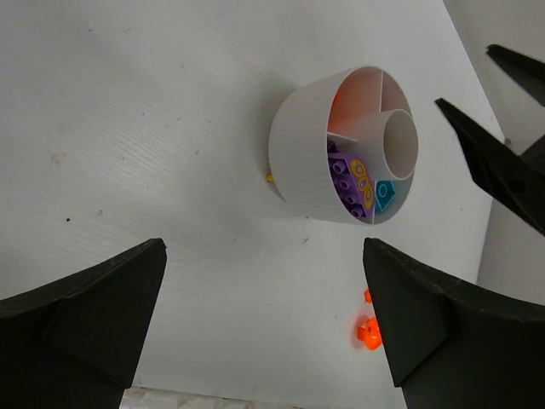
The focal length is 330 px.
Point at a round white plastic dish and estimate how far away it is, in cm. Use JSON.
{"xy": [364, 93], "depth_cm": 31.6}
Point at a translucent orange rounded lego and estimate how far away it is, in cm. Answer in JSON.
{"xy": [370, 332], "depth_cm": 45.2}
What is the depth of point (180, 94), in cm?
27.9
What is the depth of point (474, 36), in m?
0.662
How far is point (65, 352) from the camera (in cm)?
8.1
